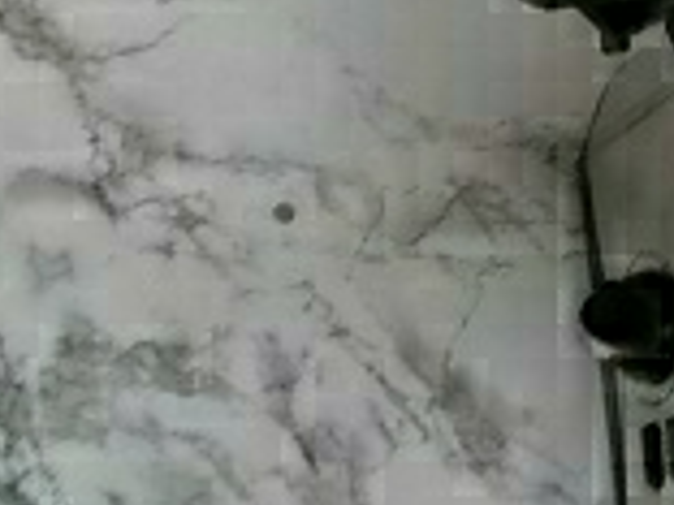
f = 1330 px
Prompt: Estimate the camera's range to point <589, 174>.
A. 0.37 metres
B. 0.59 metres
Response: A. 0.37 metres

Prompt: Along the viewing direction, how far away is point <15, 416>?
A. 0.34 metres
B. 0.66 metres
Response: A. 0.34 metres

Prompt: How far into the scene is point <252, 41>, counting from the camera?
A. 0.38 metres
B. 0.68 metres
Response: A. 0.38 metres

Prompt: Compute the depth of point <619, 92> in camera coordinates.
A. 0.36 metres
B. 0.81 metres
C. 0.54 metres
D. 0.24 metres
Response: A. 0.36 metres

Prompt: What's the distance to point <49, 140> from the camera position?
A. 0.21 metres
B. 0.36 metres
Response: B. 0.36 metres

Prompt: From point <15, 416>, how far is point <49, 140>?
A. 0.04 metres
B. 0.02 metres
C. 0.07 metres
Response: C. 0.07 metres

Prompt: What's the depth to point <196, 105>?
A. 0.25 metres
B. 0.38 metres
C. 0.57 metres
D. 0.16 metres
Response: B. 0.38 metres

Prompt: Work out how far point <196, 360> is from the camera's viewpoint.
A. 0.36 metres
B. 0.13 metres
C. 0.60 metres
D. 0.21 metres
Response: A. 0.36 metres

